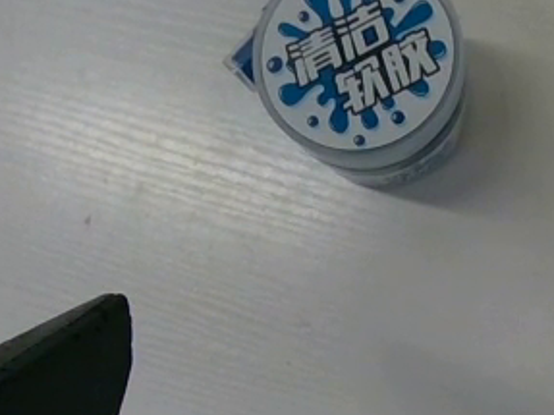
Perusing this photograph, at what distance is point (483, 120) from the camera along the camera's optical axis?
0.281 metres

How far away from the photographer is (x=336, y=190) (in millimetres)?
294

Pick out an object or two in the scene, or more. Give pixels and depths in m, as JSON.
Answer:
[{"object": "blue pot", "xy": [360, 70], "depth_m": 0.224}]

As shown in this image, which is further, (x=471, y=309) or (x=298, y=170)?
(x=298, y=170)

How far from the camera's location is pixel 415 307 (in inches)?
11.12

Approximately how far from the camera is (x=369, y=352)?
0.937ft

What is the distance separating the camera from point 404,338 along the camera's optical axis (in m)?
0.283

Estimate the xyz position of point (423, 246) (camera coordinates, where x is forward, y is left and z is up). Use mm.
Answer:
(284, -56, -15)

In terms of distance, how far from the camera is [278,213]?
0.983ft

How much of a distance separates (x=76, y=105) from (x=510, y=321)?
196mm

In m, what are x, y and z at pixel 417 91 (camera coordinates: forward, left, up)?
(0.219, -0.041, 0.034)

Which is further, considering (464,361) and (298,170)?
(298,170)

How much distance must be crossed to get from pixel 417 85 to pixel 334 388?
127 mm

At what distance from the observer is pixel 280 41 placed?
23.1 cm

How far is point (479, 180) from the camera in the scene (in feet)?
0.918

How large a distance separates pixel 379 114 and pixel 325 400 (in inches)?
4.80

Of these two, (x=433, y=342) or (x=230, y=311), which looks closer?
(x=433, y=342)

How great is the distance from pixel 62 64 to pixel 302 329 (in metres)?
0.149
